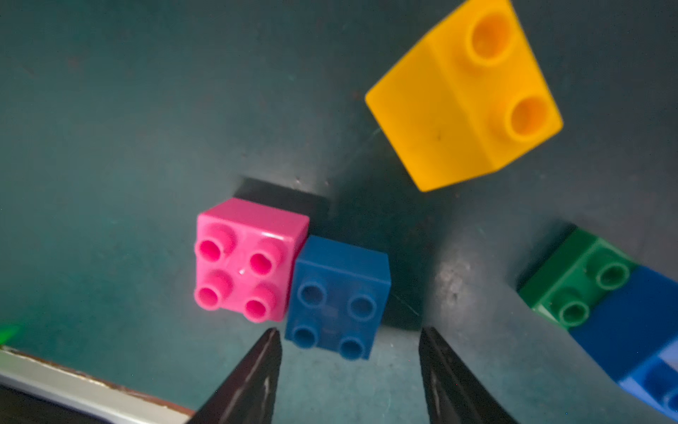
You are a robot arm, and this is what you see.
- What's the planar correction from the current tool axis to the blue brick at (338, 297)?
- Left: 0.2 cm, up: 2.9 cm.
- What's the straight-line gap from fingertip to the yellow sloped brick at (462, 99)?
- 8.9 cm.
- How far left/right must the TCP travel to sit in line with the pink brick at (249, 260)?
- Left: 3.0 cm.
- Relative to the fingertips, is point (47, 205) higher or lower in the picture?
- Higher.
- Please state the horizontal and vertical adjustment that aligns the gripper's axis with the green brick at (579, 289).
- Right: 8.2 cm, up: 2.8 cm.
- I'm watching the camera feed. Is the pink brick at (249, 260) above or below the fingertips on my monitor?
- Above.
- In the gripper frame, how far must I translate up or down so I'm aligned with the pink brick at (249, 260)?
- Up: 4.1 cm.
